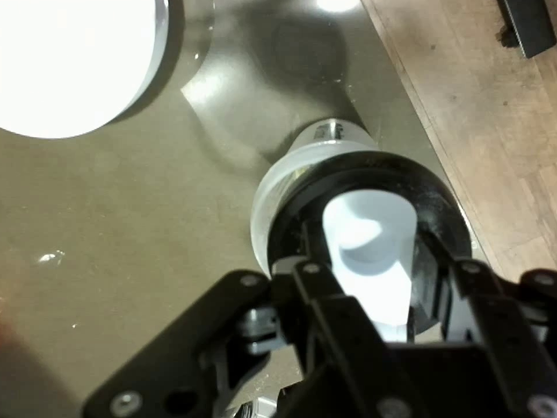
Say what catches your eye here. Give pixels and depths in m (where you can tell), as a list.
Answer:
- lid [376, 174]: 0.170 m
- bottle [273, 195]

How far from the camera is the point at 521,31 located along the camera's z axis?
108.6cm

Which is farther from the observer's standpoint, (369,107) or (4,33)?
(369,107)

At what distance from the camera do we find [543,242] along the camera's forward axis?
137.7 cm

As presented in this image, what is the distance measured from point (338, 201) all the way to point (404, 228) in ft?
0.09

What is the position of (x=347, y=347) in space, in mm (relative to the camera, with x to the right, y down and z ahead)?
(14, 28, 86)

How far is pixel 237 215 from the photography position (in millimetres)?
371

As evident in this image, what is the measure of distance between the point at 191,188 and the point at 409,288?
0.791 feet

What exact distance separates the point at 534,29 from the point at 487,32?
11.7cm

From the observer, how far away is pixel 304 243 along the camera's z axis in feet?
0.48

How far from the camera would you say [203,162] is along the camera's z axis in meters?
0.36

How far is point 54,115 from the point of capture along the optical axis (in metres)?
0.28

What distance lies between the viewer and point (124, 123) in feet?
1.15

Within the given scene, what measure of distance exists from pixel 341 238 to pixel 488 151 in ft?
4.24

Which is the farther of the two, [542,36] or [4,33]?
[542,36]

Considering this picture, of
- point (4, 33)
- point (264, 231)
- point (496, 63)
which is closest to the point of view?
point (264, 231)

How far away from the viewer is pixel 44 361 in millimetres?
465

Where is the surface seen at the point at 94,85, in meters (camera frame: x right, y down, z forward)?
(-0.115, -0.078, 0.272)
